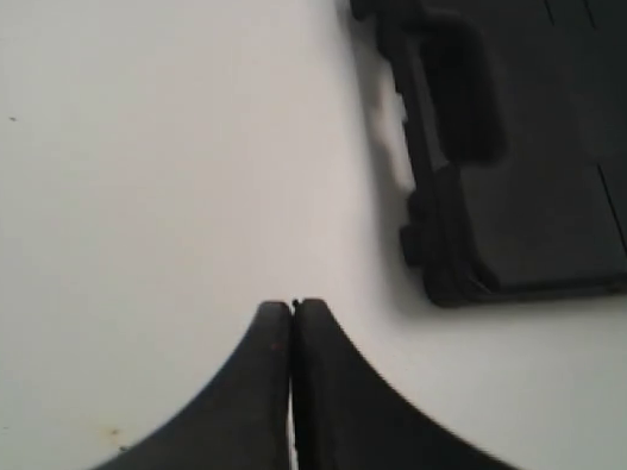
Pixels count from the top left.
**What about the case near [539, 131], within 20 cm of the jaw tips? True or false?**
false

